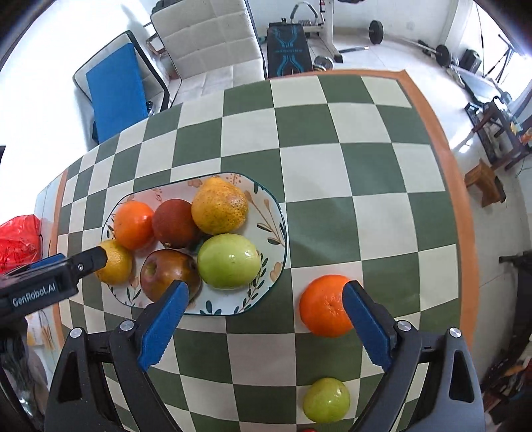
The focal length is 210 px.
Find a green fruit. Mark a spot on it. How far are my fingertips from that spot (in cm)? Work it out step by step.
Where the fingertips would meet: at (265, 281), depth ≈ 12.9 cm
Green fruit: at (228, 258), depth ≈ 17.5 cm
Forward = object depth - fingertip depth = 17.5 - 12.9 = 4.6 cm
Right of the fingertips ≈ -3.2 cm
Down from the fingertips ≈ -0.8 cm
Straight-line distance = sqrt(forward^2 + right^2 + down^2) = sqrt(4.6^2 + (-3.2)^2 + (-0.8)^2) = 5.7 cm
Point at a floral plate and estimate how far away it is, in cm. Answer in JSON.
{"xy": [265, 228], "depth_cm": 21.7}
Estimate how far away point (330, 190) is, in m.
0.227
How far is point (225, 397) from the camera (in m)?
0.196
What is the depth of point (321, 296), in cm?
16.9
